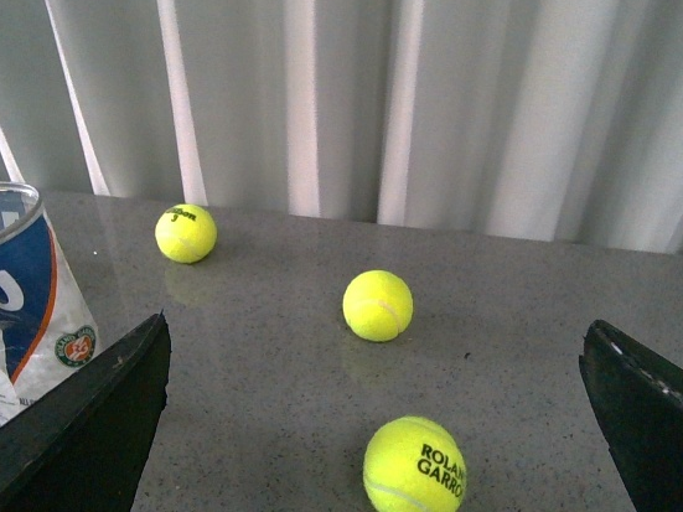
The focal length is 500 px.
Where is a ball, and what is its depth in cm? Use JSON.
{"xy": [414, 465], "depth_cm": 29.9}
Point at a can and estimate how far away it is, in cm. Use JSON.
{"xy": [9, 290], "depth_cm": 26.9}
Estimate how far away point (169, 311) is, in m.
0.52
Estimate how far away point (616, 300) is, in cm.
55.2
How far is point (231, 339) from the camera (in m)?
0.49
